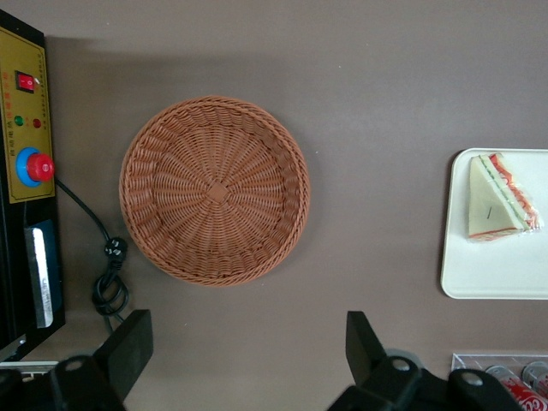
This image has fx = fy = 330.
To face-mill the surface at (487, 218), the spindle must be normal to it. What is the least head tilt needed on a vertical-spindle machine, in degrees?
82

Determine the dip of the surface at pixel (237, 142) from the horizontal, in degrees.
2

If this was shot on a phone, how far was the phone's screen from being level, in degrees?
8

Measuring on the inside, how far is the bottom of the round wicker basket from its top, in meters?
0.04

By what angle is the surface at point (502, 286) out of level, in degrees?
1

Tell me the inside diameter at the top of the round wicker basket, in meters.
0.27

